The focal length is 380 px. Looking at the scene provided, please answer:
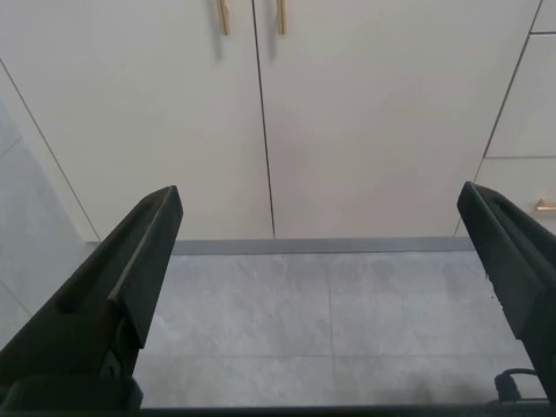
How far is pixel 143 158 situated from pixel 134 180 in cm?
6.3

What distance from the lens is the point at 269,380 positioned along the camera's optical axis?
0.77 metres

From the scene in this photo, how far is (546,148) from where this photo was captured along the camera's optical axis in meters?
0.72

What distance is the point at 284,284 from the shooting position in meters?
0.94

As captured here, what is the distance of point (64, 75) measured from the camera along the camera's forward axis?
63.2 cm

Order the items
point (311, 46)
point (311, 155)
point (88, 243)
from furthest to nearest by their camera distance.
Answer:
point (88, 243), point (311, 155), point (311, 46)

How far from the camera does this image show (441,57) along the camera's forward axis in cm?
59.7

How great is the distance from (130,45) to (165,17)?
0.248 ft

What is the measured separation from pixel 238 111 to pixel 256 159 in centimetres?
10.7

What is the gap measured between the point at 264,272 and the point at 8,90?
2.104 ft

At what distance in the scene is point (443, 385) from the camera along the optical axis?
0.75 metres

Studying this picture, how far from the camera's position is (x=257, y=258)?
3.276ft

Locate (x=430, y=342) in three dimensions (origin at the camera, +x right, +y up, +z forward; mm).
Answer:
(337, -296, 810)

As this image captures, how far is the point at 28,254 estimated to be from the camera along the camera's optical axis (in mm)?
713

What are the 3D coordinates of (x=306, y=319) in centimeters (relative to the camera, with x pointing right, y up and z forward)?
(6.7, -25.7, 86.9)

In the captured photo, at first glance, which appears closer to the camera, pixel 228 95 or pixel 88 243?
pixel 228 95

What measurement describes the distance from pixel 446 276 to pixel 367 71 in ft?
1.89

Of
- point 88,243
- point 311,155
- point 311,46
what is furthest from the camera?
point 88,243

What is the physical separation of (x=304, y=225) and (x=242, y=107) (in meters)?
0.32

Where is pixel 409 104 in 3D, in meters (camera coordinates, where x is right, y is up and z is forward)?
(0.233, 0.184, 0.656)

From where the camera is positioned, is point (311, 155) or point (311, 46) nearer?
point (311, 46)

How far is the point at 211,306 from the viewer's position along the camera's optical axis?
2.965 ft

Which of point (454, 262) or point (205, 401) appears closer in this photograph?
point (205, 401)
